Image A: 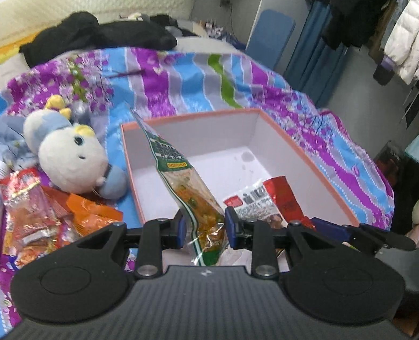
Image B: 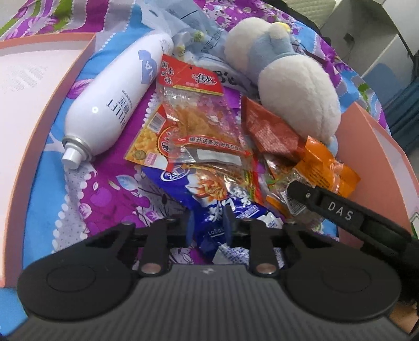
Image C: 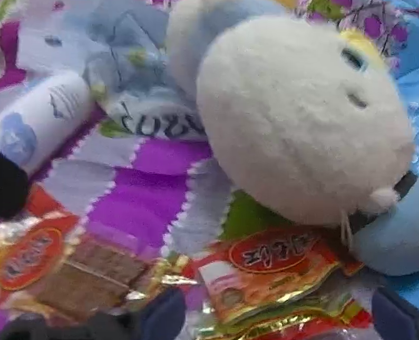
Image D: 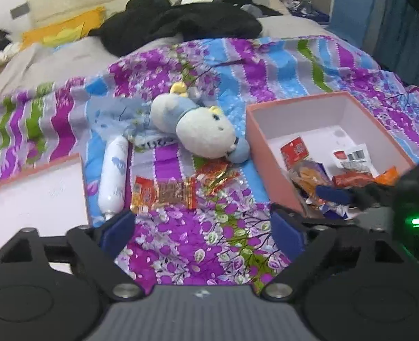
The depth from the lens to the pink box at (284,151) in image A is 15.8 inches.
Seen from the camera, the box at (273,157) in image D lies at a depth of 18.6 inches.
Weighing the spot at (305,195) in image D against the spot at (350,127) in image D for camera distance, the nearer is the spot at (305,195) in image D.
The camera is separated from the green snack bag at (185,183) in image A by 5.8 inches.
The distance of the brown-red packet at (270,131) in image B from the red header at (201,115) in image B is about 3.4 inches.
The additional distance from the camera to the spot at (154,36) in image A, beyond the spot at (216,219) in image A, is 19.4 inches.
